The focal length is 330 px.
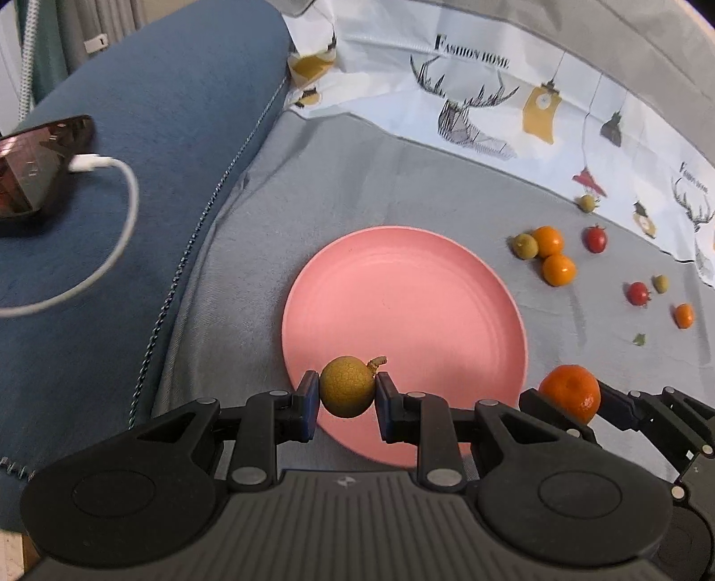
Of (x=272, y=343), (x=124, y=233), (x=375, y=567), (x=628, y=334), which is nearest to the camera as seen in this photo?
(x=375, y=567)

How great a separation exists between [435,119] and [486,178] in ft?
0.401

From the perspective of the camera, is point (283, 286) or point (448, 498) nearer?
point (448, 498)

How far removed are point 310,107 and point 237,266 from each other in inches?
10.89

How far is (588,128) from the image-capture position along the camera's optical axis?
0.432m

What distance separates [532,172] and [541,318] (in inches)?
9.45

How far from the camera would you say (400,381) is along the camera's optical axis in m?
0.247

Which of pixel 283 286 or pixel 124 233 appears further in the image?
pixel 283 286

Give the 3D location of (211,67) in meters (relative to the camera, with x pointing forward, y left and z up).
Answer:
(0.225, 0.124, 0.207)

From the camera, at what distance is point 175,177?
202 millimetres

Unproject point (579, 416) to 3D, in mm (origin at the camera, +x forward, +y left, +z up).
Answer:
(138, -122, -63)

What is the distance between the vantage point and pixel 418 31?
1.268 ft

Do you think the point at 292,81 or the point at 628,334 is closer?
the point at 628,334

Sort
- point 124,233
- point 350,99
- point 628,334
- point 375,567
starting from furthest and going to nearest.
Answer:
point 350,99 > point 628,334 > point 124,233 > point 375,567

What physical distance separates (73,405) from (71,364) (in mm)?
22

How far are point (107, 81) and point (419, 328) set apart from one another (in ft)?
1.086

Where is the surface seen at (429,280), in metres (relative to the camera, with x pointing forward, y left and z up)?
(0.289, -0.071, 0.016)

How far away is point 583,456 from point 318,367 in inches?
7.80

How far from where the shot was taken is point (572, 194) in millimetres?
400

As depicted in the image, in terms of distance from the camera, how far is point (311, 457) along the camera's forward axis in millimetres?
215

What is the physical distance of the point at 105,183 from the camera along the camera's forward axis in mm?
139

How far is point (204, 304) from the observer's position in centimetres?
23.7

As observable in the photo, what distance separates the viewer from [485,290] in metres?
0.283
